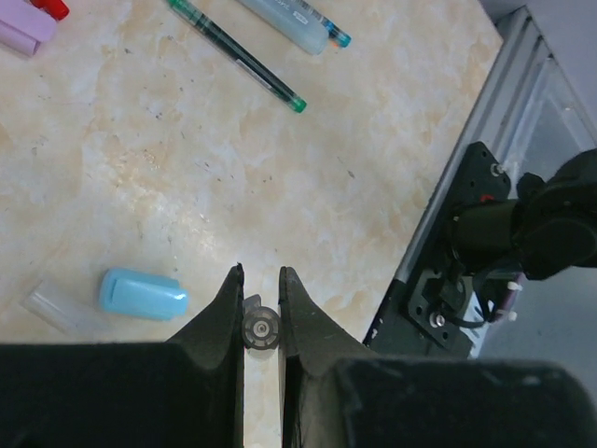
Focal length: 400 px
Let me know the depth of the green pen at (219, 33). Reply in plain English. 261 mm, roughly.
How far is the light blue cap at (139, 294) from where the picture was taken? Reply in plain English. Roughly 214 mm.
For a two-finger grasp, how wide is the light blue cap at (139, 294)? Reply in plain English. Close to 23 mm.
